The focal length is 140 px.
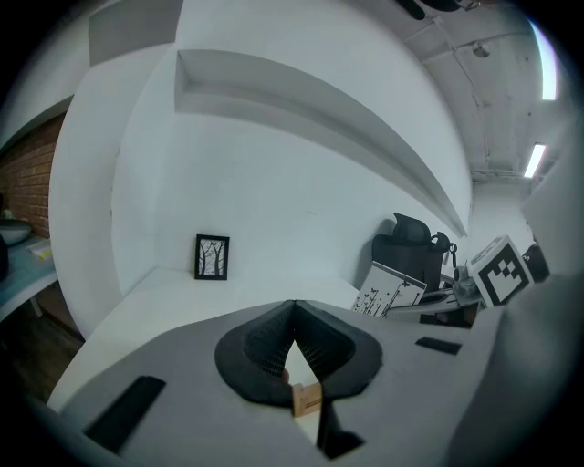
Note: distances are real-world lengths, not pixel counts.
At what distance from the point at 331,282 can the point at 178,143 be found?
32.03 inches

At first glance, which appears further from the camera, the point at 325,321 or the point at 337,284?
the point at 337,284

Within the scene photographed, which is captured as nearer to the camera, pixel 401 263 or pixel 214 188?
pixel 214 188

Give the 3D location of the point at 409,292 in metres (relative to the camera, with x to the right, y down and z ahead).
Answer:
(0.169, 0.087, 0.156)

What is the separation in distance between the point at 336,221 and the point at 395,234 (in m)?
0.353

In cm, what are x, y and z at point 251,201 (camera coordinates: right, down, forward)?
(-14.5, -11.1, 46.3)

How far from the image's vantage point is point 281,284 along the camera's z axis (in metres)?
0.511

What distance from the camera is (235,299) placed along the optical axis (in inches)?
14.35

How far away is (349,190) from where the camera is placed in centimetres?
59.9

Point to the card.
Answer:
(390,291)

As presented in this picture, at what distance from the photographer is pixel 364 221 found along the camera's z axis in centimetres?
66.7

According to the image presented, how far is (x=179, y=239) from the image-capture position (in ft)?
1.298

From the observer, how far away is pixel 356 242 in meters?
0.672

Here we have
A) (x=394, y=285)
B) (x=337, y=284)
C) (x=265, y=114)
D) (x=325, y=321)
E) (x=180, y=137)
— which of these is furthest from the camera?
(x=337, y=284)

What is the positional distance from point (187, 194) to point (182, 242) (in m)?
0.162

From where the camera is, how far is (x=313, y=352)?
76mm

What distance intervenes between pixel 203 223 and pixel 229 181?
168mm

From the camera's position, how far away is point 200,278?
0.403 m
